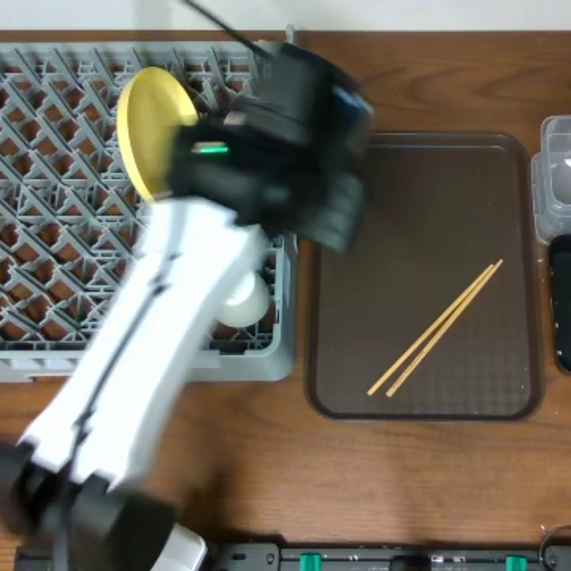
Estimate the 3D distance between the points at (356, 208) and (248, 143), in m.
0.180
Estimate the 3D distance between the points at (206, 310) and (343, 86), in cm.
19.9
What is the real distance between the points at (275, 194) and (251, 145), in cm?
3.4
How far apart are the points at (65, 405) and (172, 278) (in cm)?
9.3
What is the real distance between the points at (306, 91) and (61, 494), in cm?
31.0
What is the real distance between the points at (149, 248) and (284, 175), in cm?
9.6
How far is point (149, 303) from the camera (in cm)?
42.8
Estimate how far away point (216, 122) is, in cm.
46.9
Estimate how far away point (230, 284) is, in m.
0.466
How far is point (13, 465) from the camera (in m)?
0.400
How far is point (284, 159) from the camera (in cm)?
45.5
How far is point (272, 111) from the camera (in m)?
0.508
